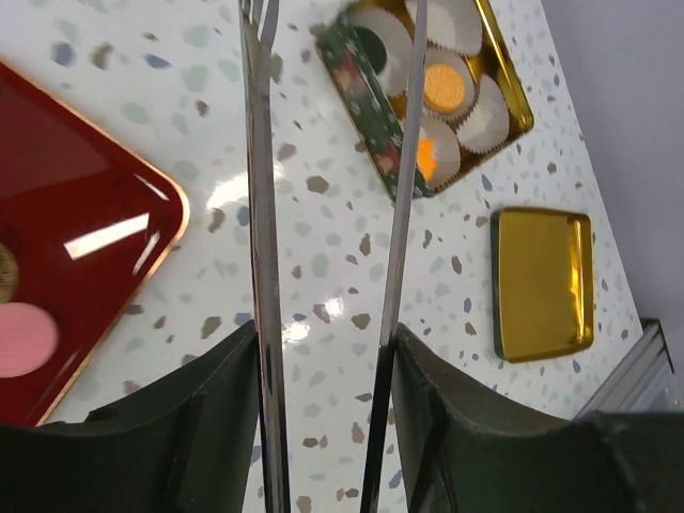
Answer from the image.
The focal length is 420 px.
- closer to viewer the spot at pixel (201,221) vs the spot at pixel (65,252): The spot at pixel (65,252)
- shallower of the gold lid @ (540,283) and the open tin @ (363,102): The open tin
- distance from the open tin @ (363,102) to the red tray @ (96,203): 22 centimeters
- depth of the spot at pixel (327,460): 36 centimeters
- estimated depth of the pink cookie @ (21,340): 25 centimeters
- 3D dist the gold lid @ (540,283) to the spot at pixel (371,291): 24 centimeters
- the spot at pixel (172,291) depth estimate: 30 centimeters
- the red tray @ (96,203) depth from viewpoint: 28 centimeters
